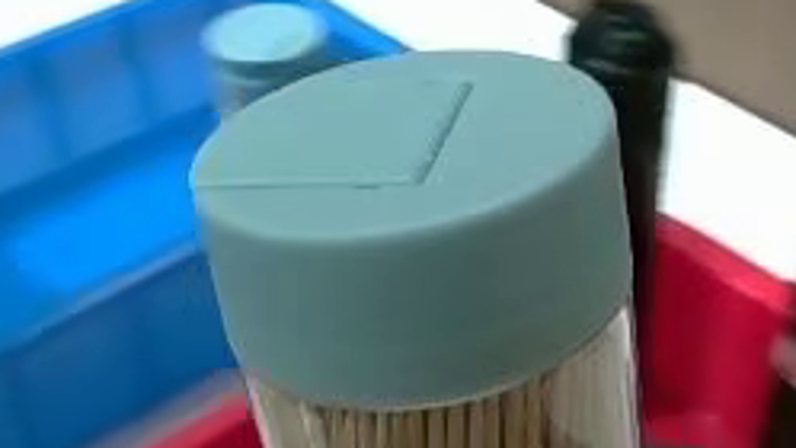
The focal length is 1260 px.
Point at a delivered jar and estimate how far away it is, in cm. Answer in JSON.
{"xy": [410, 216], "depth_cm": 11.7}
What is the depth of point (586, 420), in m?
0.131
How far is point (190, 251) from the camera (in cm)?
44.8
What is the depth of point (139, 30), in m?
0.591
